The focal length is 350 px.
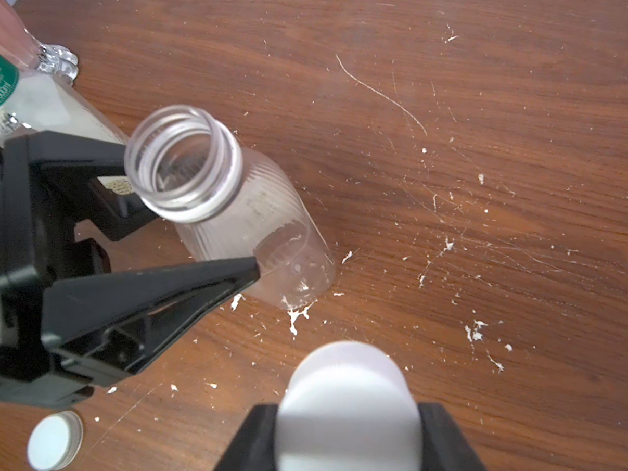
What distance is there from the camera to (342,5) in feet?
1.414

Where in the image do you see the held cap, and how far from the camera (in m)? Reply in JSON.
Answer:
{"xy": [348, 440], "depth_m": 0.092}

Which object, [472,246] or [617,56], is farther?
[617,56]

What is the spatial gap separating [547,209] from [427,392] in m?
0.180

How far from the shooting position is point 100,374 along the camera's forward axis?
0.165 metres

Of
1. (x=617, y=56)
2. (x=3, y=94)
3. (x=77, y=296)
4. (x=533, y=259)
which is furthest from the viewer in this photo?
(x=617, y=56)

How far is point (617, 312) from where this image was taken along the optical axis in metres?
0.260

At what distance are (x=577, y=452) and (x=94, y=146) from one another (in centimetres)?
35.1

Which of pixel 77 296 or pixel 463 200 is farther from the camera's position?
pixel 463 200

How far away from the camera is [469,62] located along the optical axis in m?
0.365

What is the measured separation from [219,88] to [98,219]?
0.871 feet

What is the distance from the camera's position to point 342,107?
37.6 centimetres

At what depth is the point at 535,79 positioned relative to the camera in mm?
343

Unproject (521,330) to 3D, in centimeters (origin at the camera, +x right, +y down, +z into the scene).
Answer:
(16.5, 6.9, 27.0)

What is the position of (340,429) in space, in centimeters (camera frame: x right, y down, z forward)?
(0.7, 4.7, 9.2)

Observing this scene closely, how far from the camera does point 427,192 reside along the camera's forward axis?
1.061ft

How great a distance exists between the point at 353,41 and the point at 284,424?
411mm

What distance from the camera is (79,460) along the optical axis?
306 millimetres
